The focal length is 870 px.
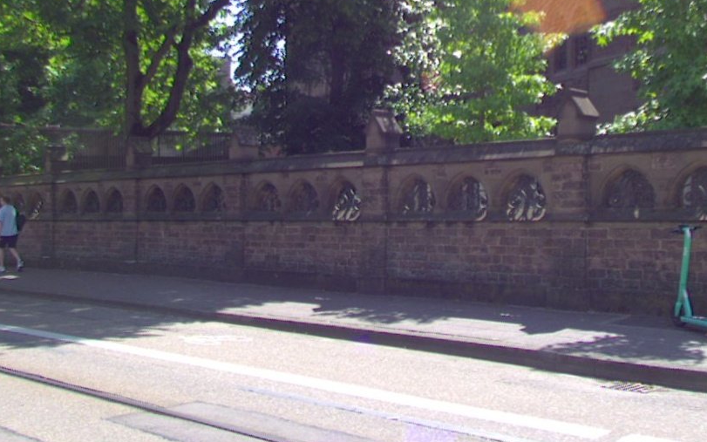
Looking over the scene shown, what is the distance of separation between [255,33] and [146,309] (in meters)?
12.6

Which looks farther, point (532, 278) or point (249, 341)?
point (532, 278)

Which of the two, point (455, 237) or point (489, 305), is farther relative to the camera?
point (455, 237)

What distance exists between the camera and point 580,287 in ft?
36.8

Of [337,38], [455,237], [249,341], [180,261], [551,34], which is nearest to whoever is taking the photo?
[249,341]

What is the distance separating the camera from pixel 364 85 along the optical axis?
89.1 feet

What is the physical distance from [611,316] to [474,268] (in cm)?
242

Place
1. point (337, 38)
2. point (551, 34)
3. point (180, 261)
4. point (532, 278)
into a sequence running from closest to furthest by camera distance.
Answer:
1. point (532, 278)
2. point (551, 34)
3. point (180, 261)
4. point (337, 38)

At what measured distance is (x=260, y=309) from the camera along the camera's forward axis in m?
12.9

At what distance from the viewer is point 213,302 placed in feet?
46.1

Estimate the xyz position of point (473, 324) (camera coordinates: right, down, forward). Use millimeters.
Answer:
(1479, 1236, 10610)

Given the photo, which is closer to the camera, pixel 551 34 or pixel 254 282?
pixel 551 34

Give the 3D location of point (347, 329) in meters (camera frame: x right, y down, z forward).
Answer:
(-0.06, 1.29, 10.73)

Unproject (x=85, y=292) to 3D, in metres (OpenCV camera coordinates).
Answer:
(-4.98, 1.29, 16.53)

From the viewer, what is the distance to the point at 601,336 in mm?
9312

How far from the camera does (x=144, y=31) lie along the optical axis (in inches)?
776

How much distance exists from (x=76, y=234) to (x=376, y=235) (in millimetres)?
9263

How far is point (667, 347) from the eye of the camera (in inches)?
341

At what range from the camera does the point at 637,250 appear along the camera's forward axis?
35.4 ft

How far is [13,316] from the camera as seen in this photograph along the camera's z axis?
13674 millimetres

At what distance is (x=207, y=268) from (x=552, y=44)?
758 centimetres

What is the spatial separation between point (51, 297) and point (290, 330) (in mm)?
6424

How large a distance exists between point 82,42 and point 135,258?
4627 mm
